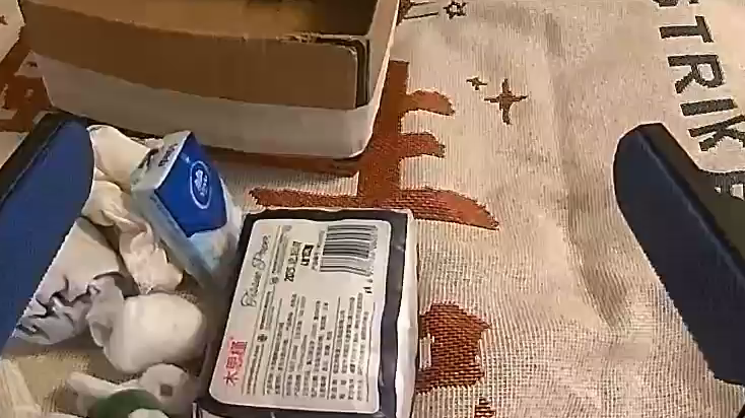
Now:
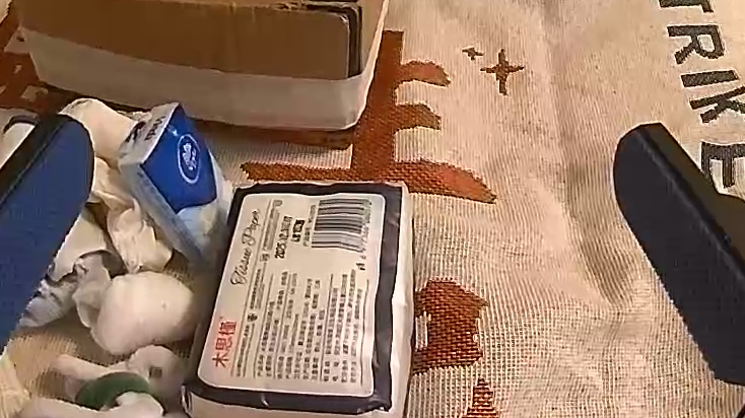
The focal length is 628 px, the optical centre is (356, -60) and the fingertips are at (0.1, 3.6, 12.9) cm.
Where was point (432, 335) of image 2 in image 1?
[436, 356]
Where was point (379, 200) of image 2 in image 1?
[385, 226]
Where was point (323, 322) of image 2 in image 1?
[331, 342]
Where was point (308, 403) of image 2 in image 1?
out of view
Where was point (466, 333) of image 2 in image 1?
[468, 354]
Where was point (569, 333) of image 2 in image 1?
[569, 354]
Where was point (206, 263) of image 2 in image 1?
[216, 285]
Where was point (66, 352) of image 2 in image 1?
[78, 369]
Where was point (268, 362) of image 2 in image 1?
[277, 381]
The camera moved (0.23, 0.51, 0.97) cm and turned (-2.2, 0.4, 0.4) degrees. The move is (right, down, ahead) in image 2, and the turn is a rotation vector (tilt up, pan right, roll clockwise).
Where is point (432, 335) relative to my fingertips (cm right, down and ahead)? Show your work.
Same point in image 1: (436, 356)
Lens distortion: too large to triangulate
Depth by eye ≈ 23.6 cm
Right of the camera ≈ 3.4 cm
Down from the camera ≈ 17.4 cm
Offset = (right, down, depth) − fingertips = (3.4, 17.4, 23.6) − (0.1, 3.6, 12.9) = (3.3, 13.8, 10.7) cm
Between the fingers? no
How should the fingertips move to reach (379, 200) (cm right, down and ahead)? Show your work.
Same point in image 1: (385, 226)
Lens distortion: too large to triangulate
Depth by eye ≈ 26.0 cm
Right of the camera ≈ 1.0 cm
Down from the camera ≈ 11.5 cm
Offset = (right, down, depth) − fingertips = (1.0, 11.5, 26.0) − (0.1, 3.6, 12.9) = (0.9, 7.9, 13.1) cm
Between the fingers? no
